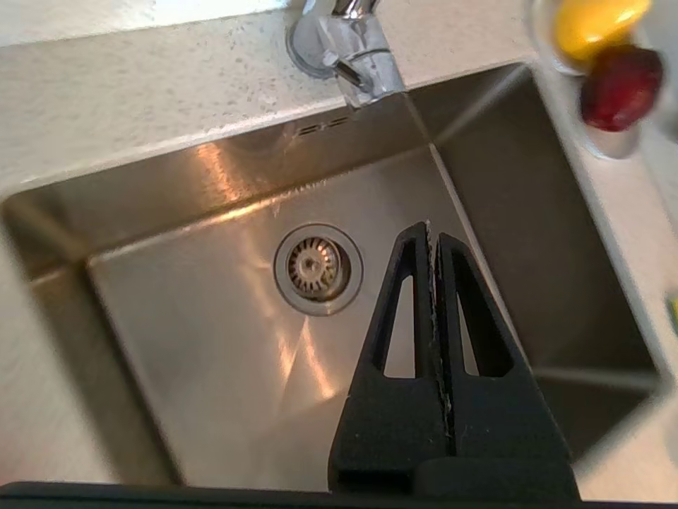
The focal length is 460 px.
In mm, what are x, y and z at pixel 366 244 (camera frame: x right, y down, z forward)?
(40, -14, 633)

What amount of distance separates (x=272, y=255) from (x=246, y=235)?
0.128 ft

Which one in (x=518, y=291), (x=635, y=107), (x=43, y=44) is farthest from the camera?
(x=518, y=291)

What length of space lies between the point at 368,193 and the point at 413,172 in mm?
86

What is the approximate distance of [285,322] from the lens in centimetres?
57.4

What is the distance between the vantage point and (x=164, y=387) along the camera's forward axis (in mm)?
514

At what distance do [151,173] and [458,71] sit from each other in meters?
0.317

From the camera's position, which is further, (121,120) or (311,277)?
(311,277)

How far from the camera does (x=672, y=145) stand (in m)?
0.507

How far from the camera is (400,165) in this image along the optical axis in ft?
2.230

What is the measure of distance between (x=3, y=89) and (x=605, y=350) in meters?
0.650

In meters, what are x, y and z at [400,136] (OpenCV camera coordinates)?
(0.081, -0.153, 0.591)

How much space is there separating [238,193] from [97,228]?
144 mm

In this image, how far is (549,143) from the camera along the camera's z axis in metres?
0.532

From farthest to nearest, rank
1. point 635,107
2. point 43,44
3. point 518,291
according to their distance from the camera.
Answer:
point 518,291, point 635,107, point 43,44

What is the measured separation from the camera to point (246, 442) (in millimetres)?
530

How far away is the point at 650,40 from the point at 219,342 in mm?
607

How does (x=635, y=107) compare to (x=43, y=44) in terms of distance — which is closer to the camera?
(x=43, y=44)

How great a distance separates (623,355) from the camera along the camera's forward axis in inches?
20.96

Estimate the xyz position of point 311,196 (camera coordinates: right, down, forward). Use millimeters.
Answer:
(-34, -78, 619)

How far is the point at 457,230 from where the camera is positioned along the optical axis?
0.690 metres

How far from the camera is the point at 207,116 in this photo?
0.371m

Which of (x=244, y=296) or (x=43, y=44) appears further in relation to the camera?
(x=244, y=296)
